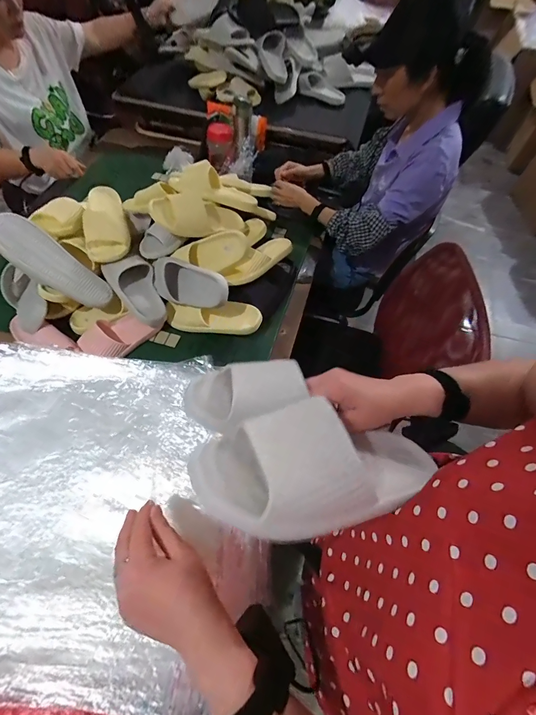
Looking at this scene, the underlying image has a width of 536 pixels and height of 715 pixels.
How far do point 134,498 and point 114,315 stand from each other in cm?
59.7

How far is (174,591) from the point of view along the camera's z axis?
0.301 m

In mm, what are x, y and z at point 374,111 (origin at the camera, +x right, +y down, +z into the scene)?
(346, -803, 1078)

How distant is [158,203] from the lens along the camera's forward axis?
817mm

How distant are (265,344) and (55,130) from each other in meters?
1.178

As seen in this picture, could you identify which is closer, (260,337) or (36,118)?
(260,337)

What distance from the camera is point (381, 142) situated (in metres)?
1.209

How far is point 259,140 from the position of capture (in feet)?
4.550

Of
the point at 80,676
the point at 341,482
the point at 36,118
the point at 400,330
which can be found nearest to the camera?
the point at 341,482

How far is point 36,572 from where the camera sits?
37.3cm

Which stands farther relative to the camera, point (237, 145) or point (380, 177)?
point (237, 145)

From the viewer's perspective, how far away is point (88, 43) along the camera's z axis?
135.8 cm

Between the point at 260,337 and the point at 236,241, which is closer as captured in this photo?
the point at 236,241

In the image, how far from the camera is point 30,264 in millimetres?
762

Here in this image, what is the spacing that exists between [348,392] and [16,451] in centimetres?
43.9

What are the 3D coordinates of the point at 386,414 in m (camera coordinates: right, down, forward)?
(0.132, 0.063, 0.368)

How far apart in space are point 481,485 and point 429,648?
0.114 meters

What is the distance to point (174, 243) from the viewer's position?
877 millimetres

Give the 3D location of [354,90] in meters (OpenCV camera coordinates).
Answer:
(0.423, -1.304, 1.616)

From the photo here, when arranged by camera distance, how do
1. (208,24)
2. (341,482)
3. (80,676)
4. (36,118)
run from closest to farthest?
(341,482)
(80,676)
(36,118)
(208,24)

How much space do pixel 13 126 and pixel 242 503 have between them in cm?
154.0

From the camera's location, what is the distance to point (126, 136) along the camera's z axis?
159.7cm

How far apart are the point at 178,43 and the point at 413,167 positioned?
1.352m
